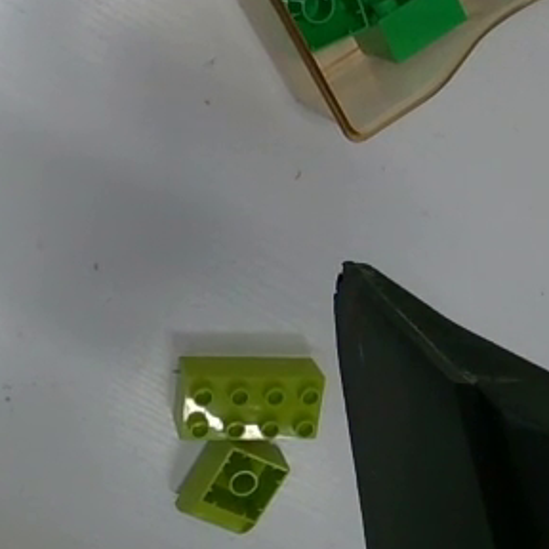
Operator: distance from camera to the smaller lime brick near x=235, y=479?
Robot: about 34.0 centimetres
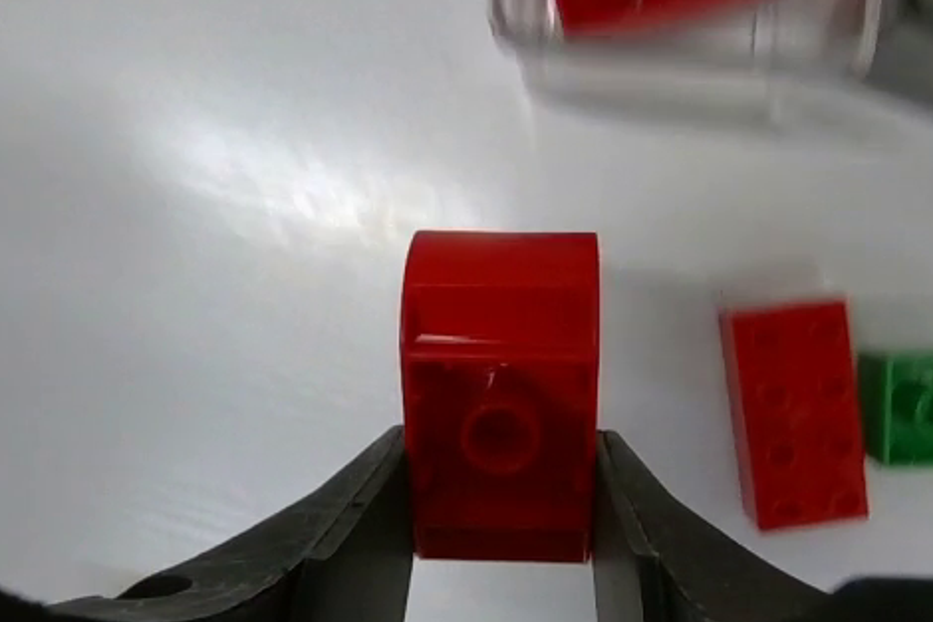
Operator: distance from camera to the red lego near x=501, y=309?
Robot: about 12.7 centimetres
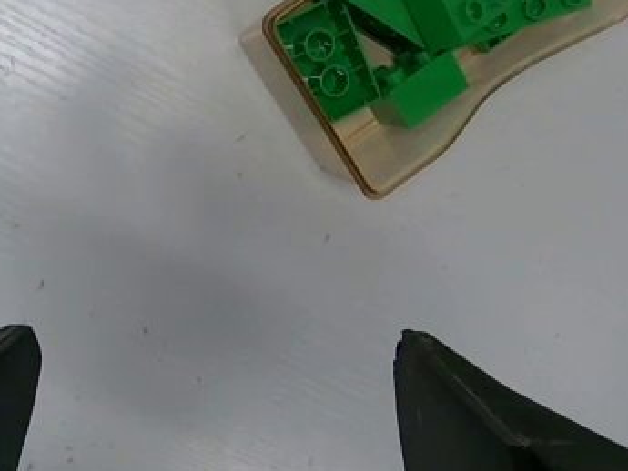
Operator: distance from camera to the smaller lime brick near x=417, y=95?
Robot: about 29.5 centimetres
